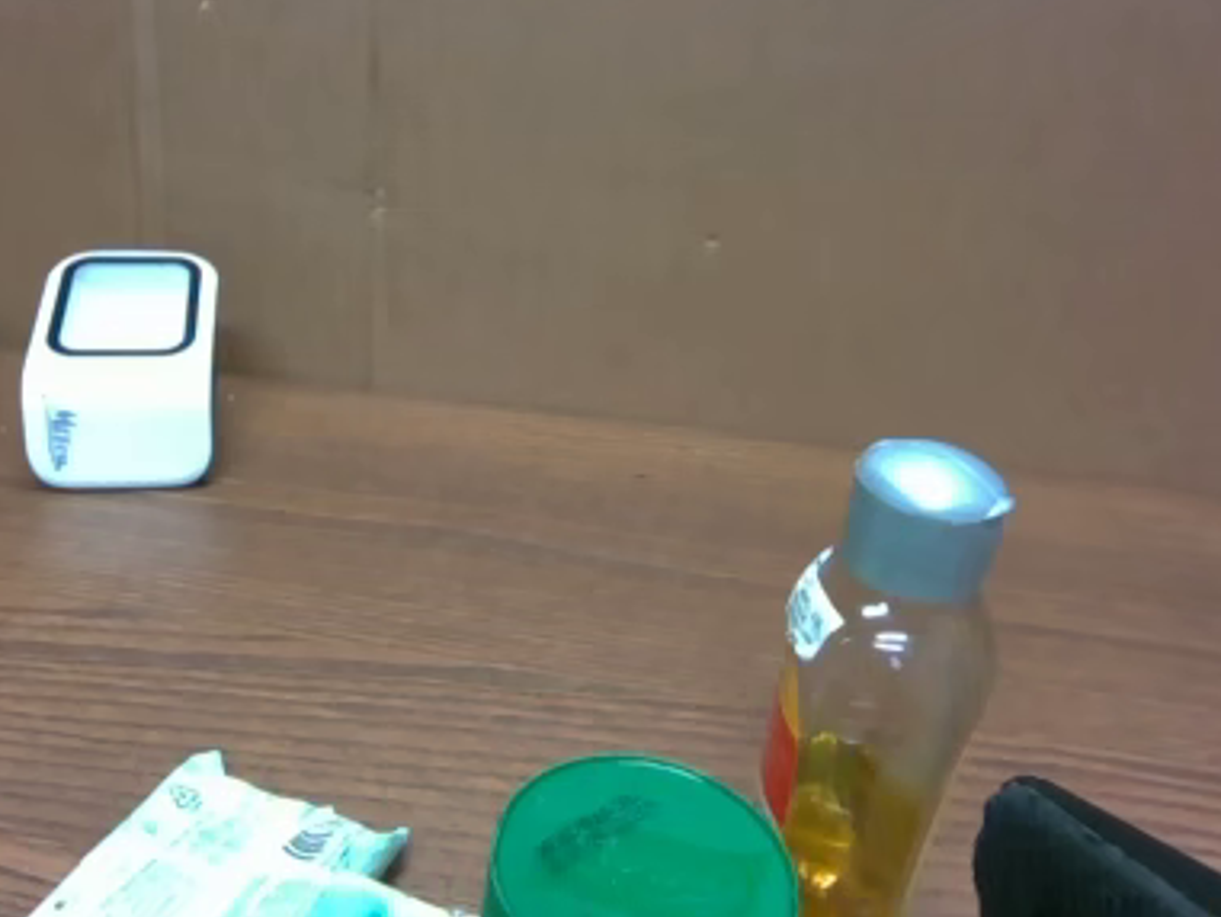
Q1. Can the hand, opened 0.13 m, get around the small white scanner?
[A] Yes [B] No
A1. A

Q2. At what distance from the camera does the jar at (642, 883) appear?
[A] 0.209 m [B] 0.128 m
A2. A

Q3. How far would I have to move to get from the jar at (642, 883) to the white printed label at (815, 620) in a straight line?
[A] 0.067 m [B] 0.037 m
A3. A

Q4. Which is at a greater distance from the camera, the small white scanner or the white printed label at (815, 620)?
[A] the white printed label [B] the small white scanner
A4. B

